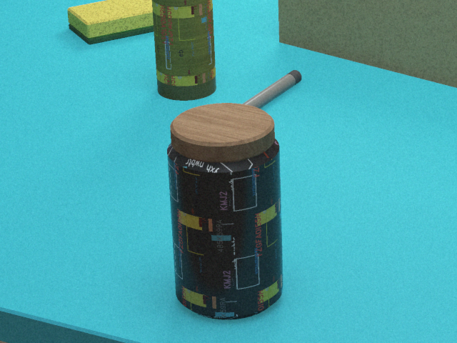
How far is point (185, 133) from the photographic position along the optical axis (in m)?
1.04

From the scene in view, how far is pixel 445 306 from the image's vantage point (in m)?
1.09

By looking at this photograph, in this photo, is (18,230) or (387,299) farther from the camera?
(18,230)

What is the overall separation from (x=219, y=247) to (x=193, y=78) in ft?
1.37

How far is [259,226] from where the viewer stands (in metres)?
1.06

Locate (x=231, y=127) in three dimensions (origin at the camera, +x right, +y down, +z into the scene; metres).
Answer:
(0.002, -0.030, 1.049)

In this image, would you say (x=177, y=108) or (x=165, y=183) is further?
(x=177, y=108)

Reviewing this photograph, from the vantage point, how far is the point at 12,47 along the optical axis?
1605 millimetres

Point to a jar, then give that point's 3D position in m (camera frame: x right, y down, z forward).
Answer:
(226, 210), at (-0.002, 0.027, 1.043)

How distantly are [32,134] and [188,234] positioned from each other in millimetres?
375

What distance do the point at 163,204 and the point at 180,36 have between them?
23.0cm

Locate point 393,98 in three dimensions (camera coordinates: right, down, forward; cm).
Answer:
(15.6, -6.9, 144.2)

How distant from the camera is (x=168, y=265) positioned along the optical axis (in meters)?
1.16

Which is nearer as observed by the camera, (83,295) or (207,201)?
(207,201)

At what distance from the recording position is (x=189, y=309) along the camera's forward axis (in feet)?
3.62

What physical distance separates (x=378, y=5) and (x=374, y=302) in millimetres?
464

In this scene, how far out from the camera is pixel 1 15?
1.70m

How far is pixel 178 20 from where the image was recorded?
142.1cm
